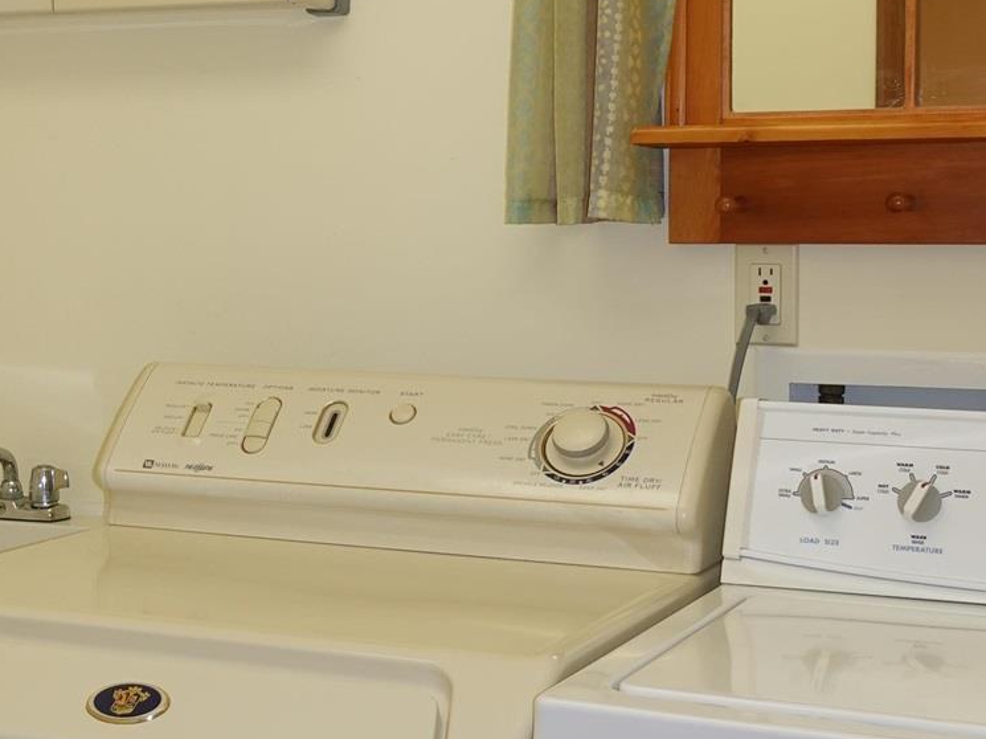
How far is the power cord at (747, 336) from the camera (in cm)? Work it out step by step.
Edge pixels: (762, 295), (737, 401)
Physical span ~ 12.0 cm
Span in pixels = sqrt((762 - 737)**2 + (401 - 295)**2) = 109 px
Focal length ~ 2030 px
Distance from the camera = focal length * physical span / span in pixels = 2030 * 12.0 / 109 = 223.5 cm
